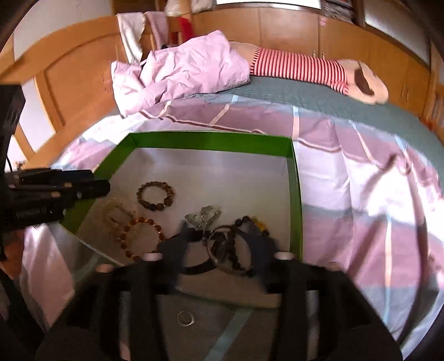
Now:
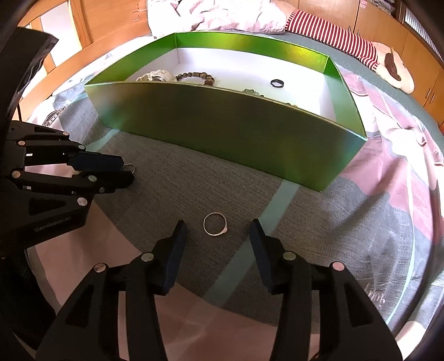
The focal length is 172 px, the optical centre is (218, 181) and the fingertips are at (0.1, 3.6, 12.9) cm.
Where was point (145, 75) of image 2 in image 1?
[109, 202]
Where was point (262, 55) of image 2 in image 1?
[219, 153]
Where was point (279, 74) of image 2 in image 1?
[240, 168]
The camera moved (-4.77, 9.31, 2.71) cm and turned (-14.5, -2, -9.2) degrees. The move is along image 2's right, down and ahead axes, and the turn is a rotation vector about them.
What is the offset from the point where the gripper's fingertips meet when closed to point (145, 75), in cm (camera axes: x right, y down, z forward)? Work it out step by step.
In image 1: (109, 202)
Lens distortion: too large to triangulate
Depth by eye: about 17.9 cm
Right of the camera: about -9.7 cm
Down from the camera: about -14.0 cm
Offset = (right, down, depth) - fingertips = (-9.7, -14.0, 17.9) - (0.1, 3.6, 12.9) = (-9.8, -17.6, 5.0) cm
Is that point where the fingertips would close? no
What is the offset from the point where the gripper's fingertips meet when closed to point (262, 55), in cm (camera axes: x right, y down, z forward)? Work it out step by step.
In image 1: (219, 153)
Lens distortion: too large to triangulate
Depth by eye: about 21.0 cm
Right of the camera: about 6.8 cm
Down from the camera: about -19.7 cm
Offset = (right, down, depth) - fingertips = (6.8, -19.7, 21.0) - (0.1, 3.6, 12.9) = (6.7, -23.3, 8.1) cm
Is that point where the fingertips would close? no
